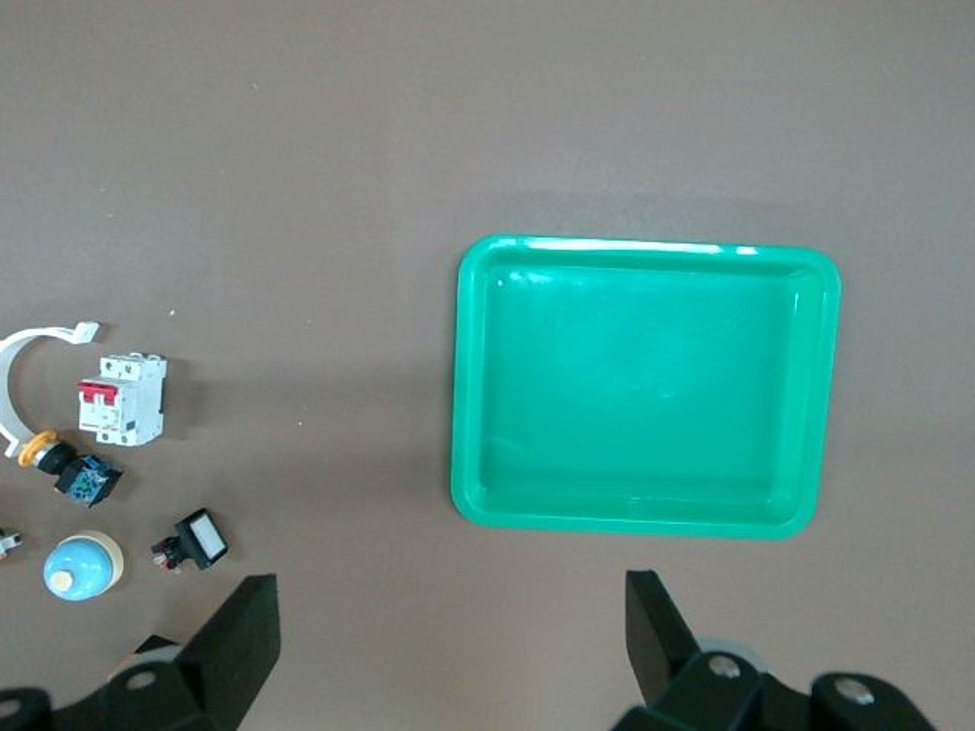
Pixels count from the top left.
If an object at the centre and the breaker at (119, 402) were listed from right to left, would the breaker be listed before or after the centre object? after
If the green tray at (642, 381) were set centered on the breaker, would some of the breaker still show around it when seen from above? no
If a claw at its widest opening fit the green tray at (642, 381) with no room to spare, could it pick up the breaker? yes
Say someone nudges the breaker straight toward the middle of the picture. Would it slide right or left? right
